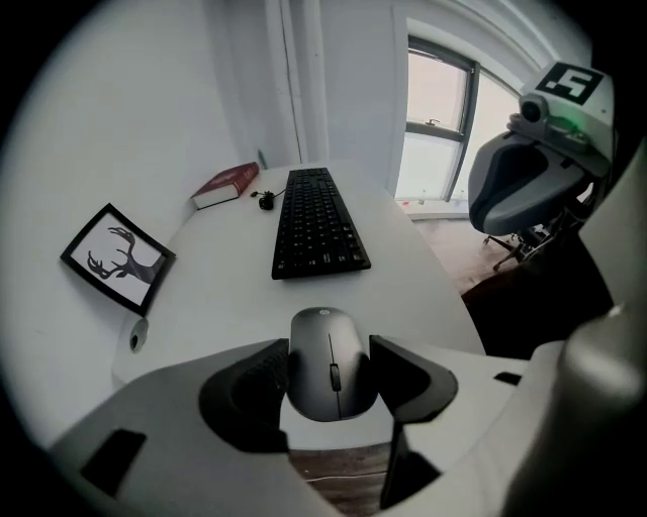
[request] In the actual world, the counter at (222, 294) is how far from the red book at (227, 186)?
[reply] 36.4 cm
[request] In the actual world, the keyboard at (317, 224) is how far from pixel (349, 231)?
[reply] 5.4 cm
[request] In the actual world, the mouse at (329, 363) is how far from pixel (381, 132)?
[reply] 137.0 cm
